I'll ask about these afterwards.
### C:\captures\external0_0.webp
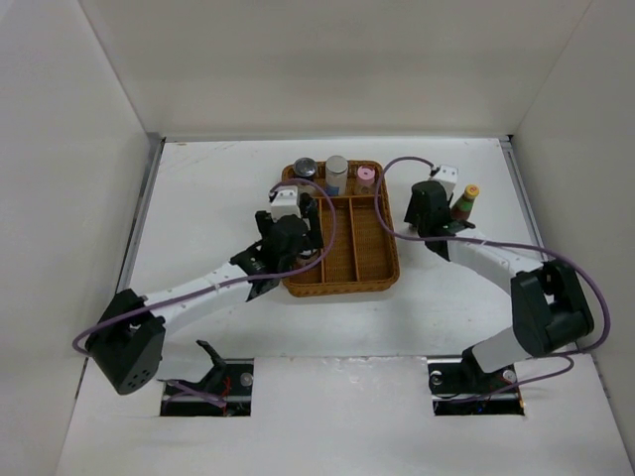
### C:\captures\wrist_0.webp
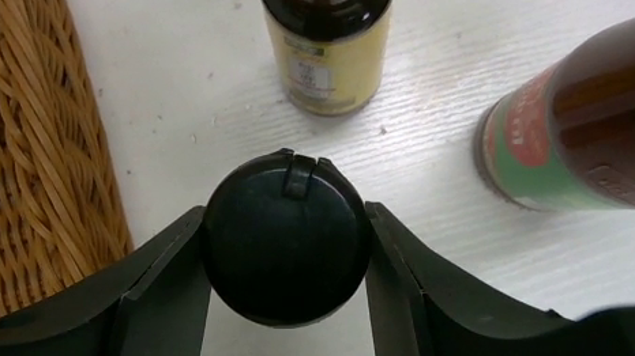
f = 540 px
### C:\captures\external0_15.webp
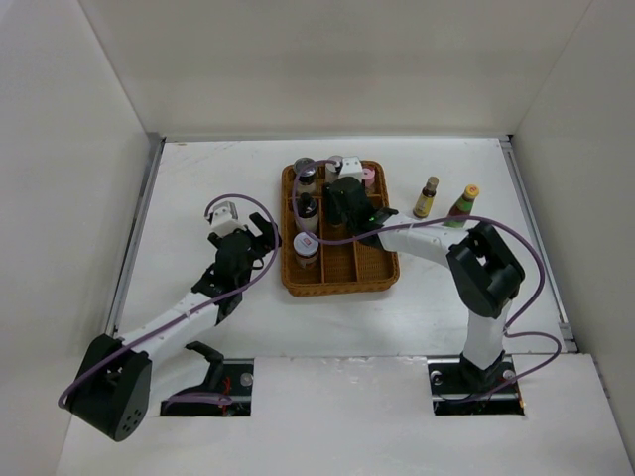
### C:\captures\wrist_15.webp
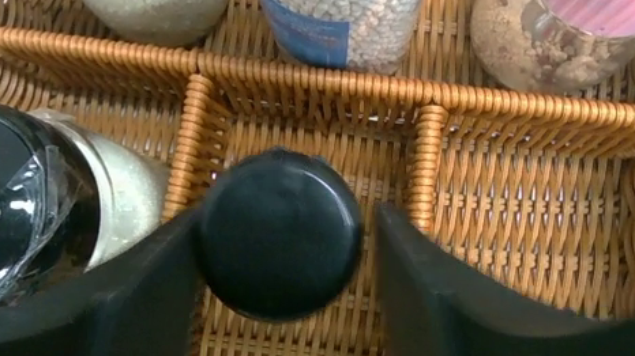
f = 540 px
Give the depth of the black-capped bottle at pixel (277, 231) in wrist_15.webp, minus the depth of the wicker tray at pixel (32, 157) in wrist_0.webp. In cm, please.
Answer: -5.9 cm
